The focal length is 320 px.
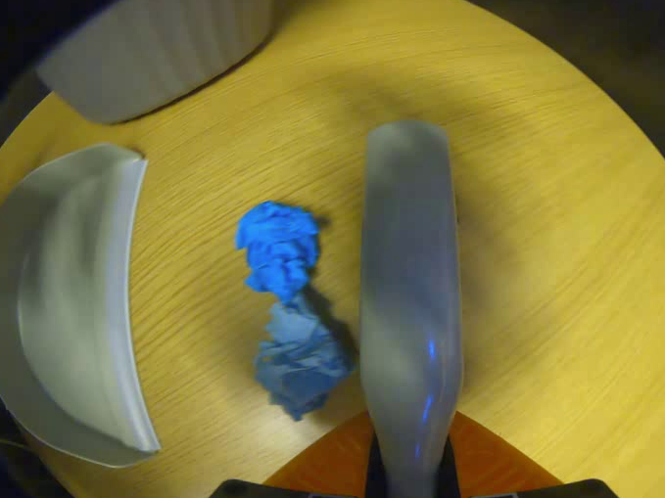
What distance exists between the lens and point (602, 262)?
0.138 m

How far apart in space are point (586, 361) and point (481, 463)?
0.121 m

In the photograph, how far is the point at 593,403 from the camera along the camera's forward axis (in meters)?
0.120

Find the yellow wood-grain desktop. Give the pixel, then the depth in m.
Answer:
[605, 275], 0.136 m

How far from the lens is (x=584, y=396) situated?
122mm

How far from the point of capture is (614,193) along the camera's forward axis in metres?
0.145

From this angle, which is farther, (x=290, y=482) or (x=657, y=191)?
(x=657, y=191)

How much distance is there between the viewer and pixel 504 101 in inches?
6.50

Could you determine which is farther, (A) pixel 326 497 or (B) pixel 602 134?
(B) pixel 602 134

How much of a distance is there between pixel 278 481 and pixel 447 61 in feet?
0.894

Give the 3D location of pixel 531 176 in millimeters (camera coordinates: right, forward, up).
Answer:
(111, 152, 53)

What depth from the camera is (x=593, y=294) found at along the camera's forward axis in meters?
0.135

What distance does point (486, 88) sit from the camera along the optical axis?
16.8cm

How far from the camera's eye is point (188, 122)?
175mm

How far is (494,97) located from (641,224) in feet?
0.481

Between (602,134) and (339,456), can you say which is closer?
(339,456)

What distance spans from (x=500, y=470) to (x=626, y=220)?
197 millimetres

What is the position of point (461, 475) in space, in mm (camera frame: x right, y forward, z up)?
(34, 63, -75)

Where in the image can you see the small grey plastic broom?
[409,304]
